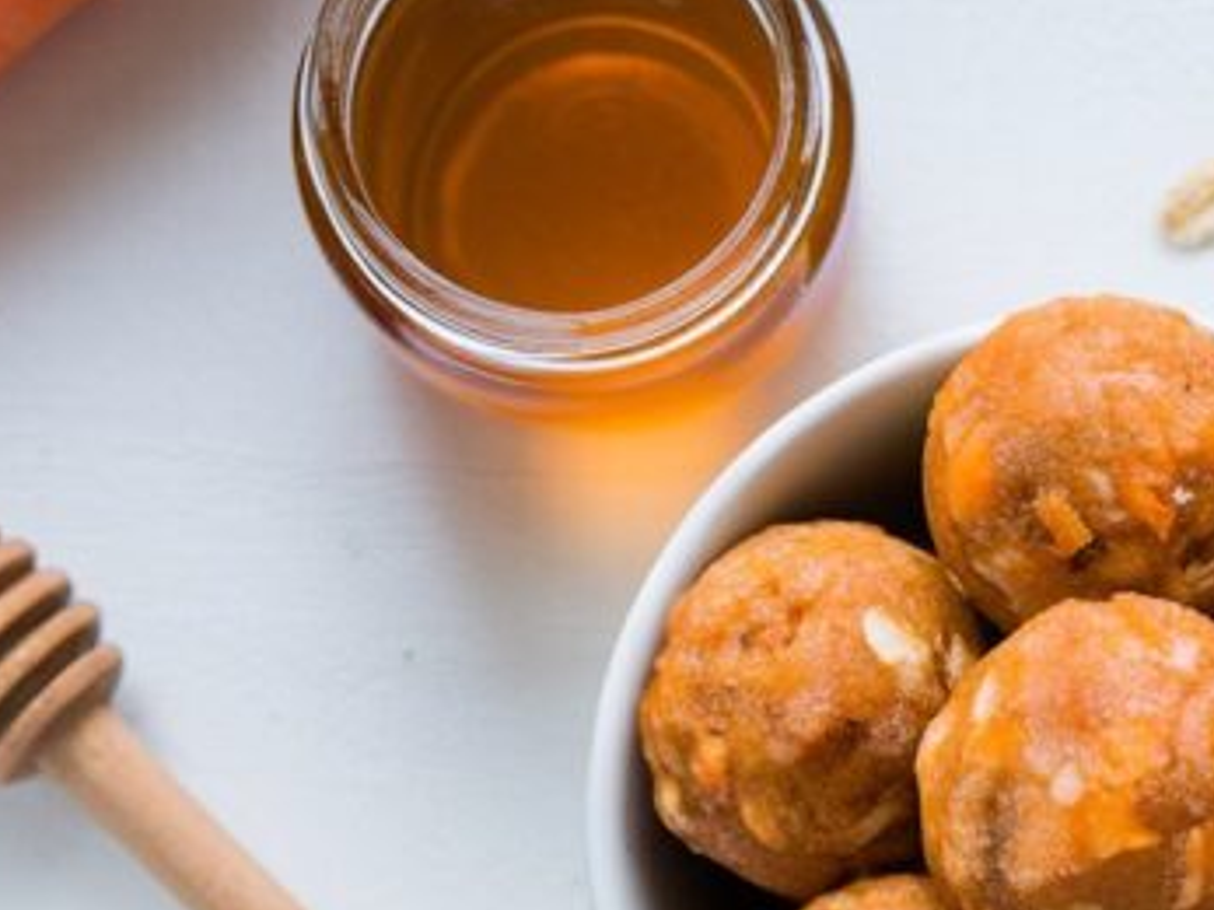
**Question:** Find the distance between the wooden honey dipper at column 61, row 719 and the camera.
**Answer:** roughly 49.1 cm

